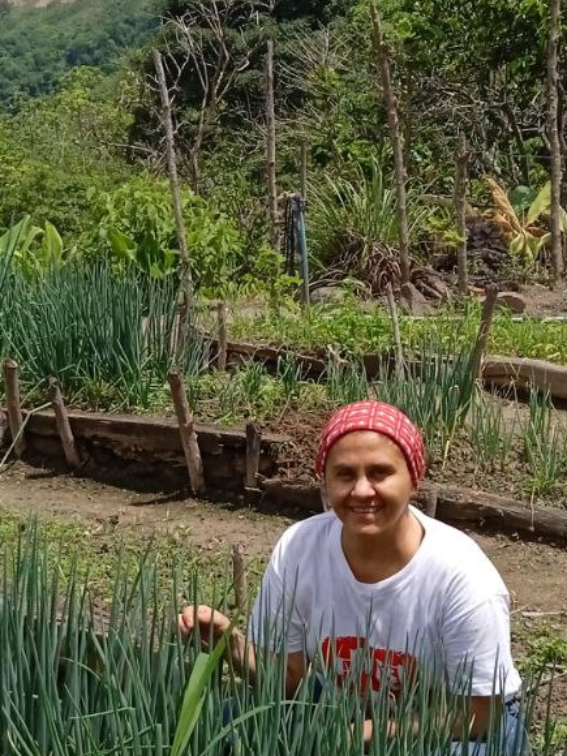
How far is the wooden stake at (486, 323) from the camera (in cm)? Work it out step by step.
Edges: (493, 287), (475, 366)
Real size ≈ 33.3 cm
Size in pixels = √((493 - 475)² + (366 - 287)²) = 81 px
Focal length ≈ 1500 px
Depth = focal length · real size / size in pixels = 1500 · 33.3 / 81 = 616.7 cm
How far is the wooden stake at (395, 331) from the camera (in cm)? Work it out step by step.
Edges: (389, 286), (402, 377)
Real size ≈ 36.1 cm
Size in pixels = √((402 - 389)² + (377 - 286)²) = 92 px
Depth = focal length · real size / size in pixels = 1500 · 36.1 / 92 = 588.6 cm
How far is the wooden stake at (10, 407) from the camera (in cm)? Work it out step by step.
Edges: (8, 358), (19, 457)
Real size ≈ 43.4 cm
Size in pixels = √((19 - 8)² + (457 - 358)²) = 100 px
Depth = focal length · real size / size in pixels = 1500 · 43.4 / 100 = 651.0 cm
